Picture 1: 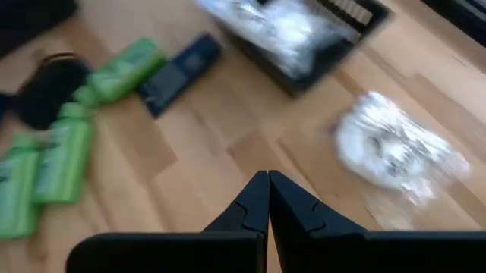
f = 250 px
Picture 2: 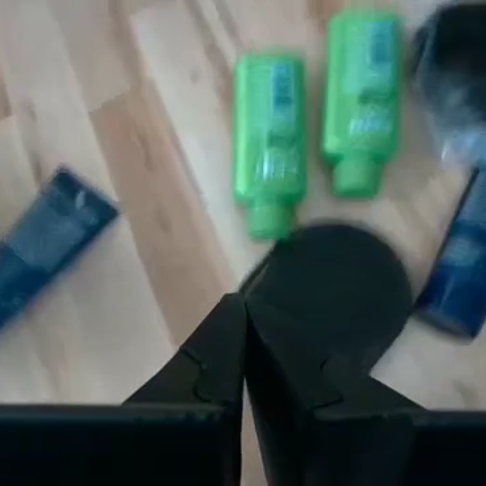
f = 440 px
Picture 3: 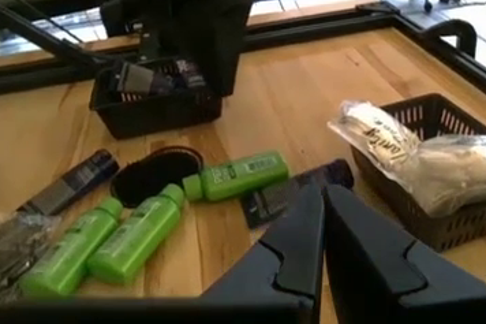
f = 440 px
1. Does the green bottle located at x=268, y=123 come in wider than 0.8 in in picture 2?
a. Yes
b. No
a
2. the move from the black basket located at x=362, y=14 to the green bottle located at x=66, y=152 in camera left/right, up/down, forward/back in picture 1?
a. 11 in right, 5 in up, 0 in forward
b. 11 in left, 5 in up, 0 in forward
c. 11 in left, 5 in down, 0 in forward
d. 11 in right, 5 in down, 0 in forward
c
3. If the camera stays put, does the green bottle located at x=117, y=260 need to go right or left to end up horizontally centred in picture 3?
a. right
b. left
a
